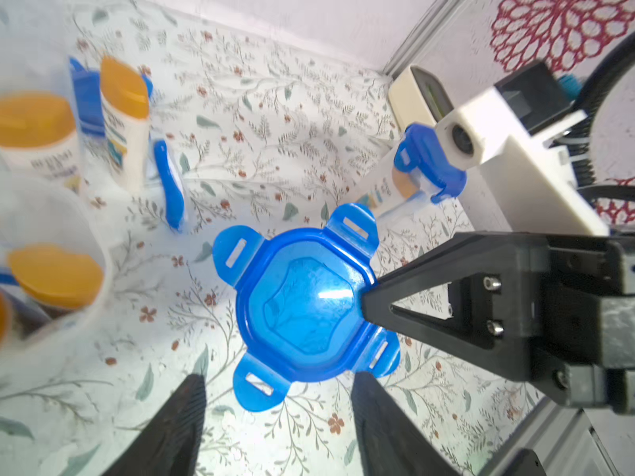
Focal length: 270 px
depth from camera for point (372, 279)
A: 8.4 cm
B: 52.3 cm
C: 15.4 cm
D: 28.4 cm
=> C
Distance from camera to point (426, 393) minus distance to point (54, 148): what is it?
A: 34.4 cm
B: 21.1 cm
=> B
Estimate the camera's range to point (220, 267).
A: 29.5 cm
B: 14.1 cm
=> B
